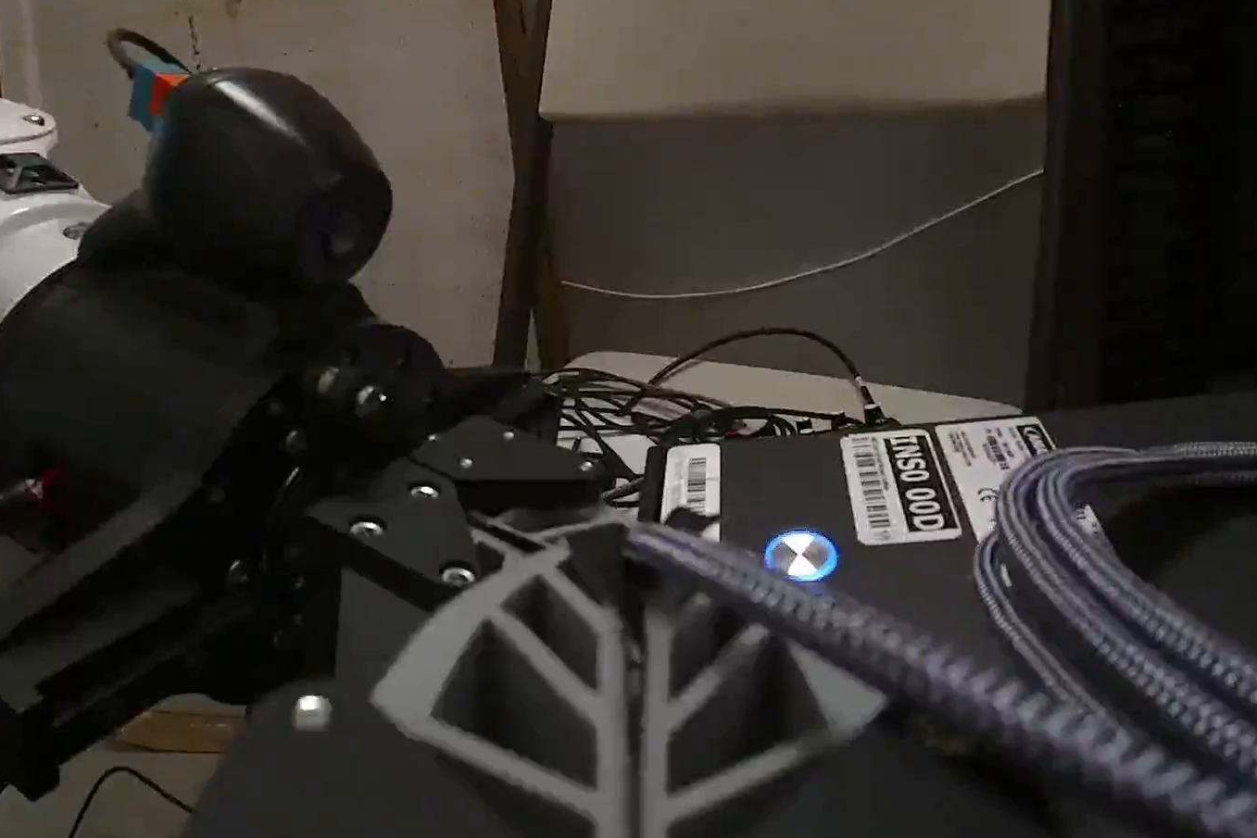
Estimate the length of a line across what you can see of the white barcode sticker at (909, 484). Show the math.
Real size ≈ 2.7 cm
Endpoints: (849, 495), (946, 479)
Apparent size = √((946 - 849)² + (495 - 479)²) = 98 px
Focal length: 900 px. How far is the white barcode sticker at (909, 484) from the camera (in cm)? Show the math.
Distance = focal length · real size / apparent size = 900 · 2.7 / 98 = 24.8 cm
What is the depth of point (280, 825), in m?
0.06
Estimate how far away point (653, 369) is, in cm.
87.0
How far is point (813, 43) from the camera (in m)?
0.73
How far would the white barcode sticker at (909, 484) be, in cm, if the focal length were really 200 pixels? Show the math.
Distance = focal length · real size / apparent size = 200 · 2.7 / 98 = 5.5 cm
